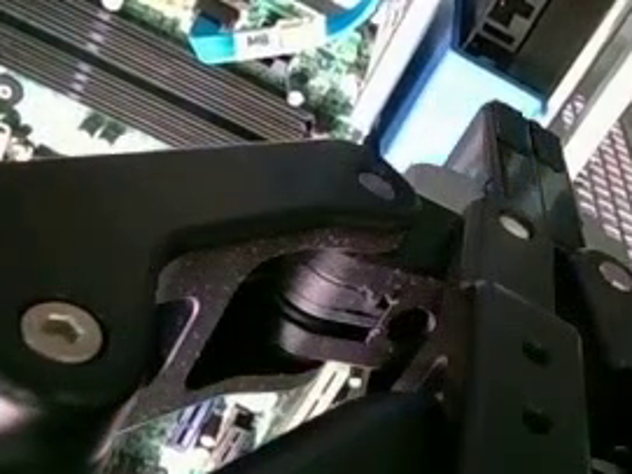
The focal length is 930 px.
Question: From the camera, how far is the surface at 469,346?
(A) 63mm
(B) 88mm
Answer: B

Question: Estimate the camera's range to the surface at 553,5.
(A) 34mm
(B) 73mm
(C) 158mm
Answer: C

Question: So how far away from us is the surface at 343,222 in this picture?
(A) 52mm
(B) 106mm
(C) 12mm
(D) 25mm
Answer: B

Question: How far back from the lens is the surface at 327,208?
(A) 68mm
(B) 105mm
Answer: B

